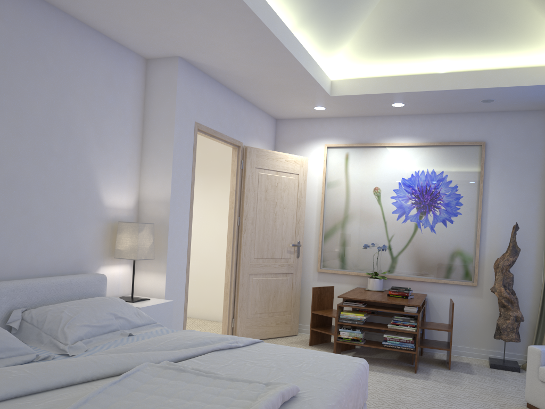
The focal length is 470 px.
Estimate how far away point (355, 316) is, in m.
4.429
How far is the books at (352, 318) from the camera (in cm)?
443.6
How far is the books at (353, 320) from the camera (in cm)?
443.1
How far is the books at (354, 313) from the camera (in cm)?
443.7
